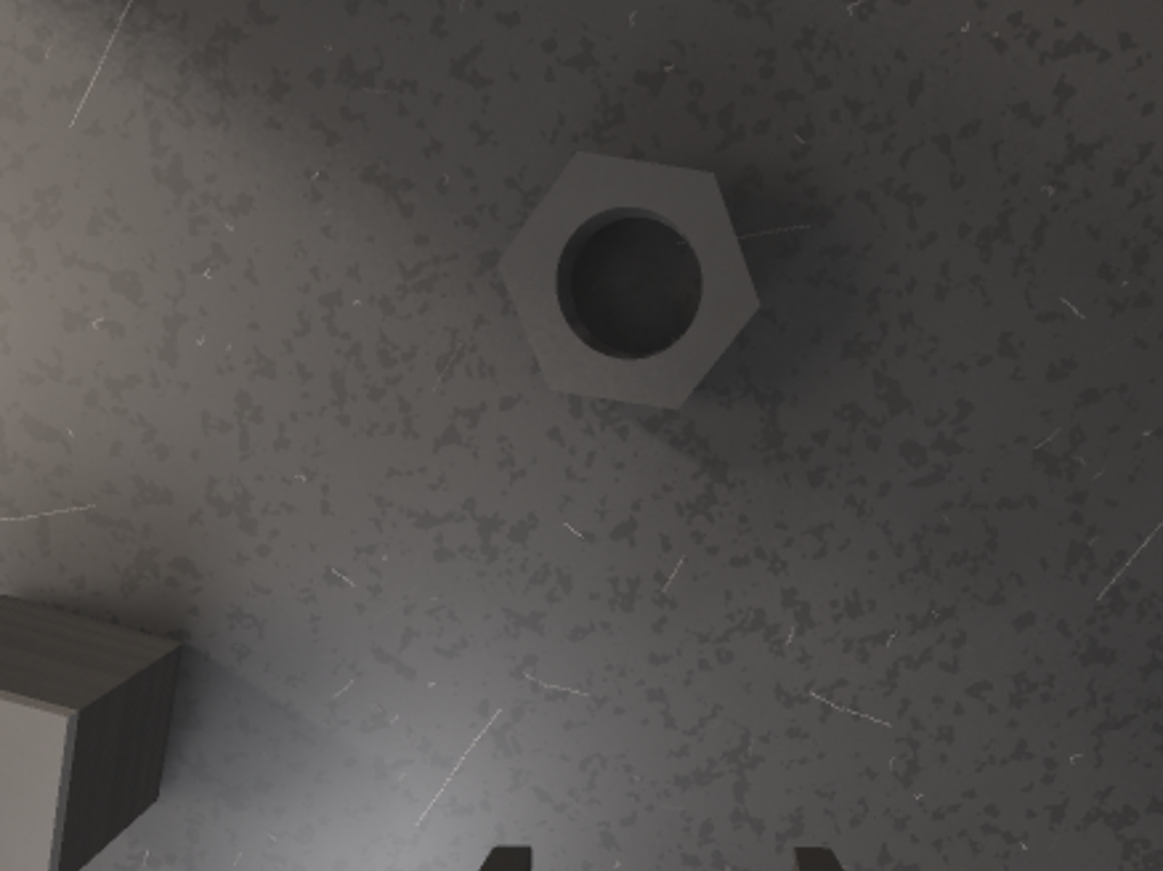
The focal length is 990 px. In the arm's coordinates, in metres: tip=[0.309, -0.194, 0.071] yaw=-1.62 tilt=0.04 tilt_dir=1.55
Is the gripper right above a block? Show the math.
Block: at (11, 739)
Spot straight below the gripper: (671, 741)
Offset right in the image ≈ -0.113 m
Offset up in the image ≈ 0.014 m
Image right, in the arm's axes = (cos(yaw), sin(yaw)) = (cos(-1.62), sin(-1.62)) = (-0.049, -0.999)
Image up, in the arm's axes = (-sin(yaw), cos(yaw)) = (0.999, -0.049)
Move = offset right × image right + offset up × image up = -0.113 × (-0.049, -0.999) + 0.014 × (0.999, -0.049) = (0.020, 0.112) m
Goal = tip + move = (0.309, -0.194) + (0.020, 0.112) = (0.329, -0.082) m
Distance to move = √(0.020² + 0.112²) = 0.114 m
Lined up (within 0.02 m)? 0.114 ≥ 0.02, so no
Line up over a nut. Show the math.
Nut: at (556, 258)
Spot straight below the gripper: (671, 741)
Offset right in the image ≈ -0.020 m
Offset up in the image ≈ 0.096 m
Image right, in the arm's axes = (cos(yaw), sin(yaw)) = (cos(-1.62), sin(-1.62)) = (-0.049, -0.999)
Image up, in the arm's axes = (-sin(yaw), cos(yaw)) = (0.999, -0.049)
Move = offset right × image right + offset up × image up = -0.020 × (-0.049, -0.999) + 0.096 × (0.999, -0.049) = (0.097, 0.015) m
Goal = tip + move = (0.309, -0.194) + (0.097, 0.015) = (0.406, -0.179) m
Distance to move = √(0.097² + 0.015²) = 0.098 m
Lined up to begin with (within 0.02 m)? 0.098 ≥ 0.02, so no
